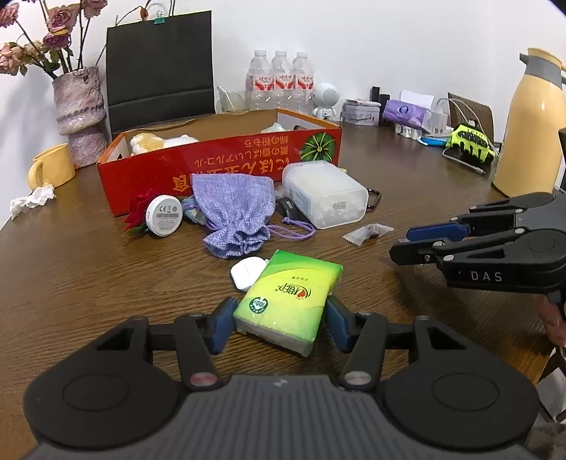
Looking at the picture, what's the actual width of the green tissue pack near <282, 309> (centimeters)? Something like 4.4 centimeters.
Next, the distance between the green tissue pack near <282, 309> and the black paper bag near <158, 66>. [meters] Best guess: 0.594 meters.
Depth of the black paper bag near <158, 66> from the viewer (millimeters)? I'd say 454 millimeters.
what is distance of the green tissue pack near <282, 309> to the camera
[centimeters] Somewhere near 14.3 centimeters.
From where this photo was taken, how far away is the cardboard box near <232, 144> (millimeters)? It's about 300 millimeters away.
